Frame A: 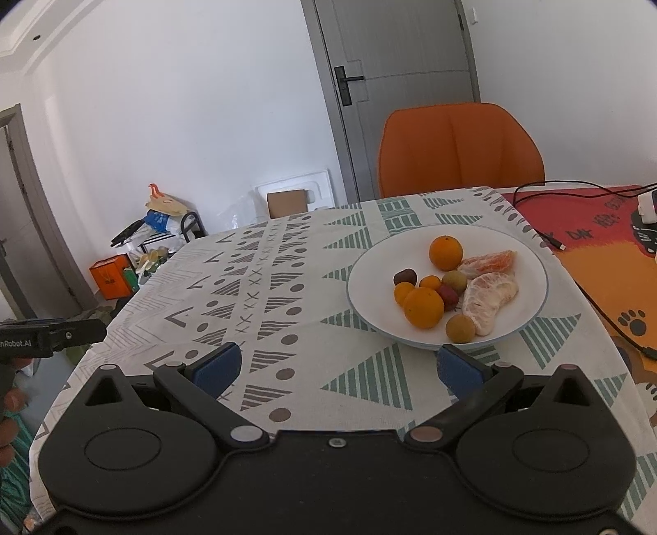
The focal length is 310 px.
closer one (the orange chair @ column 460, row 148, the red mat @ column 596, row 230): the red mat
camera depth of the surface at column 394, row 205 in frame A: 55.5 cm
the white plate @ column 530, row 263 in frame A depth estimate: 27.8 cm
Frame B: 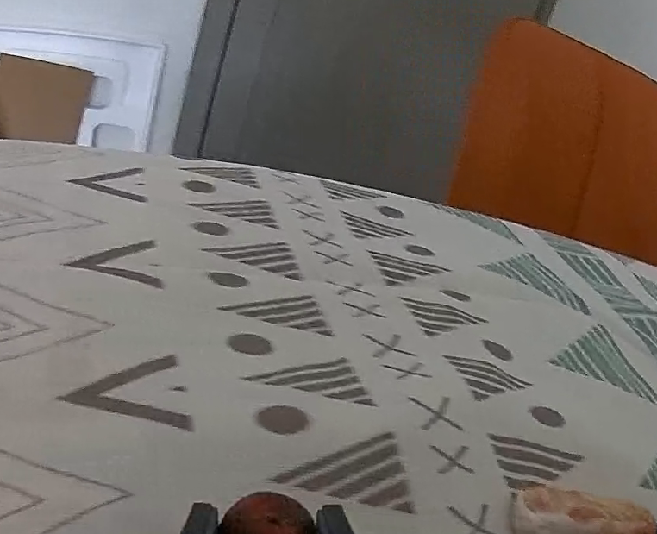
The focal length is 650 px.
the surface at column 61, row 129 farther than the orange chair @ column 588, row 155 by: 66.5 cm
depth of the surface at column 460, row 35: 160.8 cm
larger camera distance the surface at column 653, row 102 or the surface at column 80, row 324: the surface at column 653, row 102
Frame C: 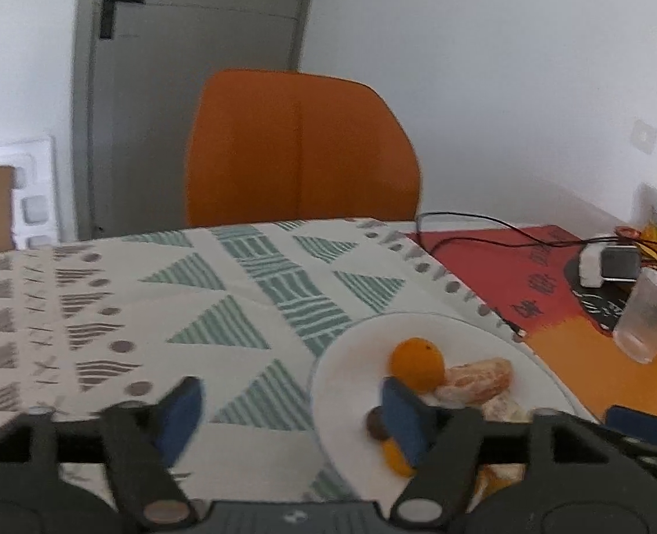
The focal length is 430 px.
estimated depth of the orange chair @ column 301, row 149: 78.3 cm
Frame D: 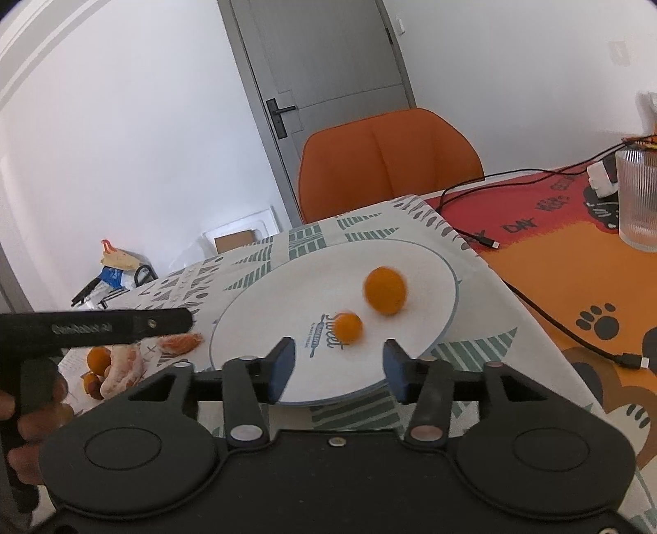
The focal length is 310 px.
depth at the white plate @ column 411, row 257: 27.5 cm
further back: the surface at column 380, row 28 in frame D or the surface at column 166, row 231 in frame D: the surface at column 166, row 231 in frame D
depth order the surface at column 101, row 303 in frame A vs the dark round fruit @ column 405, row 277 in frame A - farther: the surface at column 101, row 303 in frame A
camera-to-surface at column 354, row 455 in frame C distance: 23.6 cm
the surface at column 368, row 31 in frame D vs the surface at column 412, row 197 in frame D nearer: the surface at column 412, row 197 in frame D
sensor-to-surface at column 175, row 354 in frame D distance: 30.3 cm
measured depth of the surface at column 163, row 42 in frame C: 130.8 cm
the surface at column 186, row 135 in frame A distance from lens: 163.6 cm
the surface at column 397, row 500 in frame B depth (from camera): 20.3 cm
